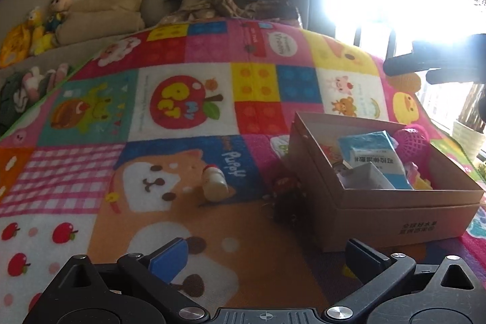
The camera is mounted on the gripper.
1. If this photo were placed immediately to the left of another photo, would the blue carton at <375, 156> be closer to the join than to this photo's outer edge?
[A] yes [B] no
A
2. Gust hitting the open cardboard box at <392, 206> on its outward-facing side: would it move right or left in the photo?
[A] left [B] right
A
